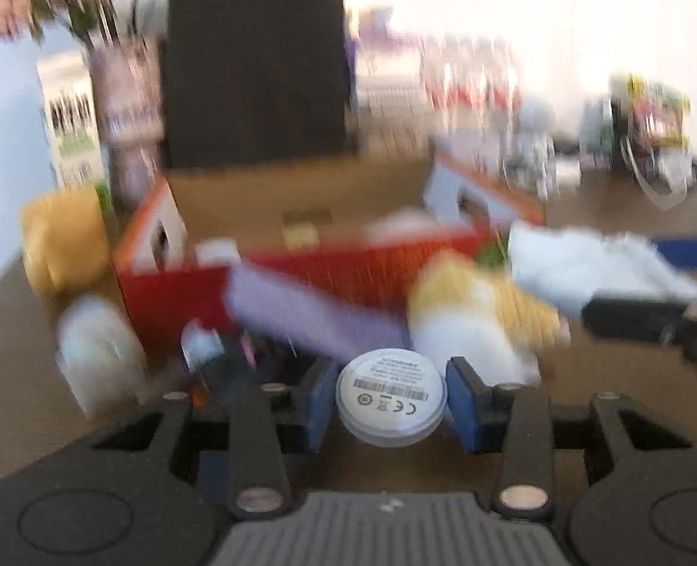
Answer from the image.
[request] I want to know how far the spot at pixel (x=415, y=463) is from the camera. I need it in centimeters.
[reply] 22.9
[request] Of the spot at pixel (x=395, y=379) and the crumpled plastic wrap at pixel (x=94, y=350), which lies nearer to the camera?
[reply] spot at pixel (x=395, y=379)
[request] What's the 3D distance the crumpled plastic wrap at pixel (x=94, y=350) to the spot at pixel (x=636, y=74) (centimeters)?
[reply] 106.1
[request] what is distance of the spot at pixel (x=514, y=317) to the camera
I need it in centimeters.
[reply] 26.5
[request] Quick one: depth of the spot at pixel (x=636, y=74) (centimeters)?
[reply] 76.5
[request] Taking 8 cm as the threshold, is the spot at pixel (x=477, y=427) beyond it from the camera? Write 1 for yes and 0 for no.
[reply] 1
